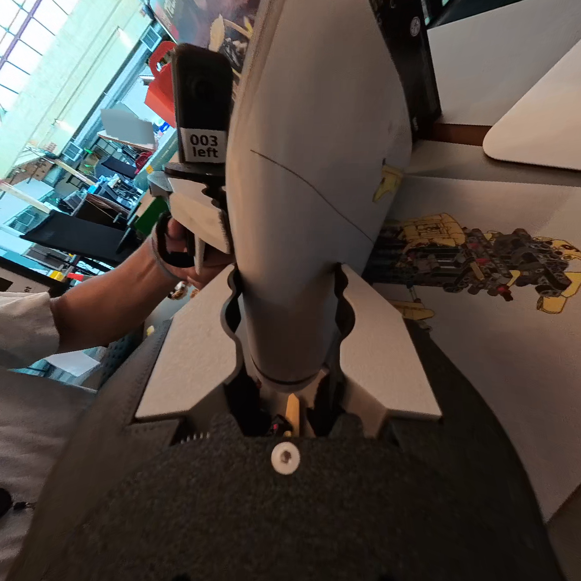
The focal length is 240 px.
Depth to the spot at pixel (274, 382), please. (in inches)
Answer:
It's 6 inches away.
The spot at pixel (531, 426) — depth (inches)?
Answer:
The depth is 4 inches.
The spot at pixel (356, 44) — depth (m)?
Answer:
Estimated at 0.09 metres.
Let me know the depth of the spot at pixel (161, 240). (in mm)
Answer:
I'd estimate 240 millimetres.
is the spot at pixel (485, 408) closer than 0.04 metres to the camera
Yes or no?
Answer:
No.
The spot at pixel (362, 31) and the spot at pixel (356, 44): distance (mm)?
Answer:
5 millimetres
